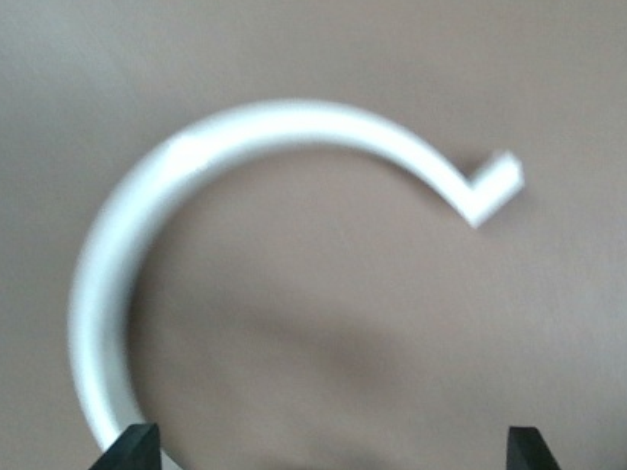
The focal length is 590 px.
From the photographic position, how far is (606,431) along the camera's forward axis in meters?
0.226

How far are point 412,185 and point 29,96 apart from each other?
0.152 m

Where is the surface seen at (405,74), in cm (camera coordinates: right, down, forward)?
(3.6, -6.3, 22.9)

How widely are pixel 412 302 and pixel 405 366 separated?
26mm

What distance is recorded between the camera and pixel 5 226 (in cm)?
24.1

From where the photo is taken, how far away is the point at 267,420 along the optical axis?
0.235 metres

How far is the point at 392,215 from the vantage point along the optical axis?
23.0cm

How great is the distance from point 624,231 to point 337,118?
0.122 meters

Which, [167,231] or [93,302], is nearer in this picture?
[93,302]

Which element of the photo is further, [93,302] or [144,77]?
[144,77]

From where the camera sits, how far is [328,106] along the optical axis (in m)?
0.231

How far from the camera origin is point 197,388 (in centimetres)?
23.6

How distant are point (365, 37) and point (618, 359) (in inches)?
6.40

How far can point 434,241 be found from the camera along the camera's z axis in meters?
0.229

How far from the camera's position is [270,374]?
0.769ft

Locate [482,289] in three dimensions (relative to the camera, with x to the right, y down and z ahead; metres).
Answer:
(0.067, 0.021, 0.228)

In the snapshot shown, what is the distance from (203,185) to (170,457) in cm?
10.7

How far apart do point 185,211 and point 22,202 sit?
64 mm

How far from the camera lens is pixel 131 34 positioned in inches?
9.29

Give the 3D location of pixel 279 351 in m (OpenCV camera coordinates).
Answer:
(-0.013, 0.046, 0.234)
